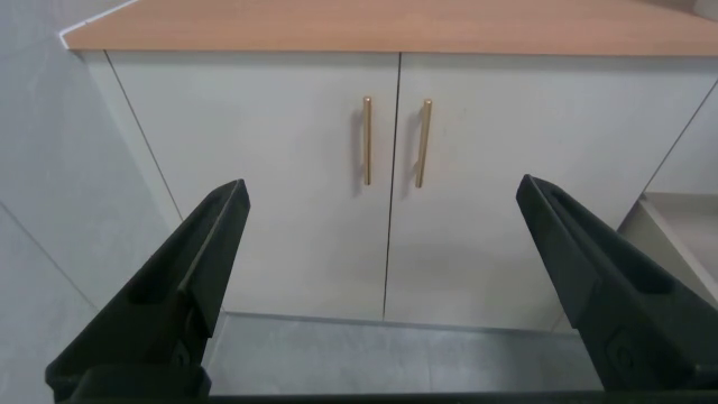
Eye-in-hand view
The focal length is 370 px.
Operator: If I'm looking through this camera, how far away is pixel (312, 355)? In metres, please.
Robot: 0.915 metres
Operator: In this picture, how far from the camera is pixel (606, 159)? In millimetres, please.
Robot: 506 millimetres
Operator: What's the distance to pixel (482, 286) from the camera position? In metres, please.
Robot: 0.735 metres
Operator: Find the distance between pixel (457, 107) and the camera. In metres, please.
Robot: 0.472 metres
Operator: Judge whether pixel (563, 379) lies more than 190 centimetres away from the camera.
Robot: No
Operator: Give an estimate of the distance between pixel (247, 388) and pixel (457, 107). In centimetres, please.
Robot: 78.4 centimetres
